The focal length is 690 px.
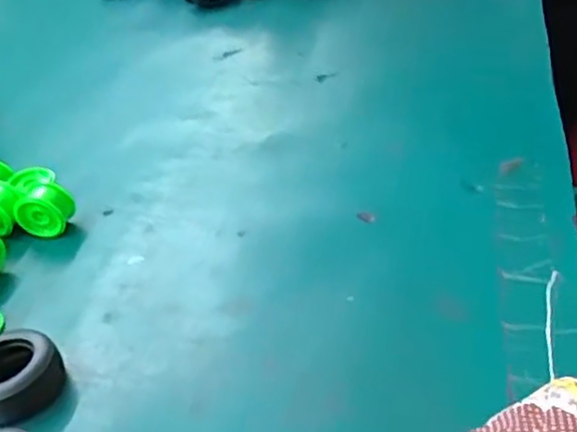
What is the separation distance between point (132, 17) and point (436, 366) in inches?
25.93

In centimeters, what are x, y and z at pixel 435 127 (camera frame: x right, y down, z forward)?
(11.6, -7.0, 53.8)

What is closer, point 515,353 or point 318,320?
point 515,353

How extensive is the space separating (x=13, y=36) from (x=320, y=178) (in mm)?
593

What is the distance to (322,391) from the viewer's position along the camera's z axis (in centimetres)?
35.9

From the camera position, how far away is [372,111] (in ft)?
1.929

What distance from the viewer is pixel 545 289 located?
0.388m

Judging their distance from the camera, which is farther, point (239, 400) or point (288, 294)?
point (288, 294)

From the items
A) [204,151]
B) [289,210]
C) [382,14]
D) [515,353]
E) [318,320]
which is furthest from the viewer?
[382,14]

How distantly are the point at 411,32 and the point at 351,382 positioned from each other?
1.518 feet

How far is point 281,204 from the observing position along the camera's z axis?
1.598 ft

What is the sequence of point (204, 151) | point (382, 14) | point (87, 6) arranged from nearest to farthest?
point (204, 151)
point (382, 14)
point (87, 6)

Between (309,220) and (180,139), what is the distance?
16.7 centimetres

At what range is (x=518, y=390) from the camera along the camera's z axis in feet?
1.118

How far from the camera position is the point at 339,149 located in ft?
1.776

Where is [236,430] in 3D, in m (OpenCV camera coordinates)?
(-0.025, 0.106, 0.349)

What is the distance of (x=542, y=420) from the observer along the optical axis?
0.241m

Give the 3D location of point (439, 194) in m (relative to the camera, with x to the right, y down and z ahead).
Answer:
(0.106, -0.015, 0.477)

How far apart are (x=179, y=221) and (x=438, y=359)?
0.212 m

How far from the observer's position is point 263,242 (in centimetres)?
45.7

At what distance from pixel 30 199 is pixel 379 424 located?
28.2cm

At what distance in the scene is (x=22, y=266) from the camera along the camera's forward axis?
488 mm

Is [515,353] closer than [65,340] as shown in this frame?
Yes
